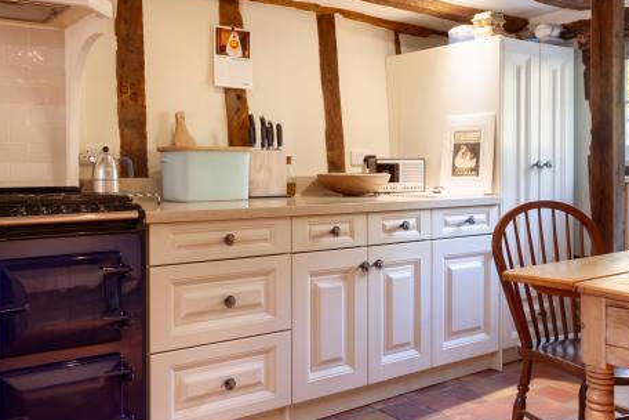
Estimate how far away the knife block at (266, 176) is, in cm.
319.3
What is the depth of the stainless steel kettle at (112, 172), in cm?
265.2
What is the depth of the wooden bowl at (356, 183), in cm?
326.4
